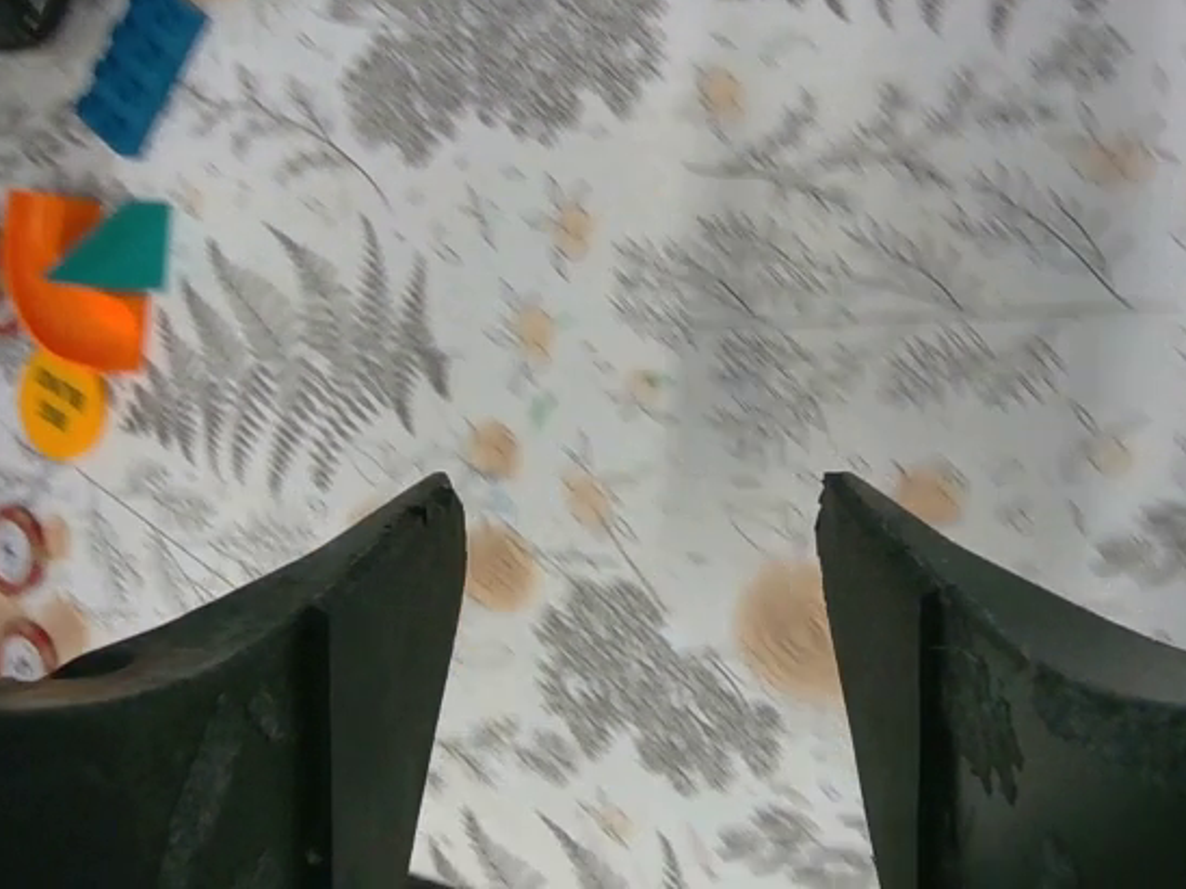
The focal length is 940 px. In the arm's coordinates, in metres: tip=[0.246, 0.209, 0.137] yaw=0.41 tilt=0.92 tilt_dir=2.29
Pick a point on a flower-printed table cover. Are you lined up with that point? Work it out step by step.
Flower-printed table cover: pixel (728, 174)
Spot straight below the gripper: (819, 435)
Gap right in the image: about -0.027 m
Gap up in the image: about 0.077 m
Image right, in the arm's axes = (cos(yaw), sin(yaw)) = (cos(0.41), sin(0.41)) = (0.917, 0.399)
Image up, in the arm's axes = (-sin(yaw), cos(yaw)) = (-0.399, 0.917)
Move = gap right * image right + gap up * image up = -0.027 * (0.917, 0.399) + 0.077 * (-0.399, 0.917) = (-0.055, 0.060) m
Target = tip + move = (0.246, 0.209) + (-0.055, 0.060) = (0.191, 0.269) m
Length of the move = sqrt((-0.055)^2 + 0.060^2) = 0.081 m
Lined up (within 0.02 m)? 0.081 >= 0.02, so no
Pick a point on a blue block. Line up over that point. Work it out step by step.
Blue block: pixel (154, 35)
Spot straight below the gripper: (819, 435)
Gap right in the image: about -0.246 m
Gap up in the image: about 0.146 m
Image right, in the arm's axes = (cos(yaw), sin(yaw)) = (cos(0.41), sin(0.41)) = (0.917, 0.399)
Image up, in the arm's axes = (-sin(yaw), cos(yaw)) = (-0.399, 0.917)
Move = gap right * image right + gap up * image up = -0.246 * (0.917, 0.399) + 0.146 * (-0.399, 0.917) = (-0.284, 0.036) m
Target = tip + move = (0.246, 0.209) + (-0.284, 0.036) = (-0.038, 0.245) m
Length of the move = sqrt((-0.284)^2 + 0.036^2) = 0.286 m
Lined up to begin with (within 0.02 m)? 0.286 >= 0.02, so no
